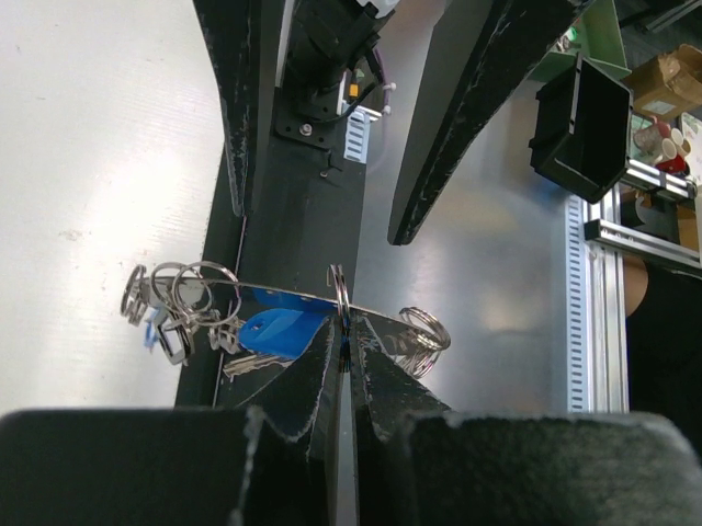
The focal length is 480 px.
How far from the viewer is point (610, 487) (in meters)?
0.030

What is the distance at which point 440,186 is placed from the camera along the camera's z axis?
12.4cm

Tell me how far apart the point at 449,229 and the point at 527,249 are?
0.440 ft

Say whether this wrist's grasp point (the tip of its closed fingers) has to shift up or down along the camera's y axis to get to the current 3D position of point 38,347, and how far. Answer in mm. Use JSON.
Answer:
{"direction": "down", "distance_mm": 51}

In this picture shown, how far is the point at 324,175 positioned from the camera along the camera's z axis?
54.2cm

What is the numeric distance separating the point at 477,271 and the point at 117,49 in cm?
48.0

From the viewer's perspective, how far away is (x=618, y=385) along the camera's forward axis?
68.6cm

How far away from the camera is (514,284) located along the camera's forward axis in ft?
2.111

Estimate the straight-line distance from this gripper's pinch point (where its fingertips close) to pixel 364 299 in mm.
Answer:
392

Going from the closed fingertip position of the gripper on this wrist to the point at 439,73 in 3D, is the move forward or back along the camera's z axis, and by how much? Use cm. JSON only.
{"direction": "back", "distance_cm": 3.4}

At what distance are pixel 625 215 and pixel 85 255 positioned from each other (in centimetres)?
77.8

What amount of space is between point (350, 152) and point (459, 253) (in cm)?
18.9

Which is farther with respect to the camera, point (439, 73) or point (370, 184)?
point (370, 184)

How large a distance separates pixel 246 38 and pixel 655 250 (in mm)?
845

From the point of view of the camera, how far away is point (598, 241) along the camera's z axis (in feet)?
2.383

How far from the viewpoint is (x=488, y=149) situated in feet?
2.206

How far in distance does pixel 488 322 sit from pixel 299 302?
49.7 cm

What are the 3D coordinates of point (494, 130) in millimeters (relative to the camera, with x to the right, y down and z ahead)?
(207, -191, 685)

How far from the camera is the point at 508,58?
3.86 inches

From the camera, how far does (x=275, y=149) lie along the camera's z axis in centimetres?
52.5

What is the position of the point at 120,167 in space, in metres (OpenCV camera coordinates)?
(-0.221, -0.092, 0.455)

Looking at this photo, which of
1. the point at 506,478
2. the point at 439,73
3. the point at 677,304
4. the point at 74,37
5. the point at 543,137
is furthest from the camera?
the point at 677,304

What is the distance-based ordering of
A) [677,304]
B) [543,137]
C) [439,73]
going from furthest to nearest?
1. [677,304]
2. [543,137]
3. [439,73]

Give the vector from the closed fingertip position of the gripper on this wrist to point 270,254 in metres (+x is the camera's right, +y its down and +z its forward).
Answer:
(-0.084, -0.028, 0.351)

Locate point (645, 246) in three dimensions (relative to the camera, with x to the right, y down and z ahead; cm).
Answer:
(47.3, -2.7, 75.4)

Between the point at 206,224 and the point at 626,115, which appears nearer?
the point at 206,224

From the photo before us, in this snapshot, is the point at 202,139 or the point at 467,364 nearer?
the point at 202,139
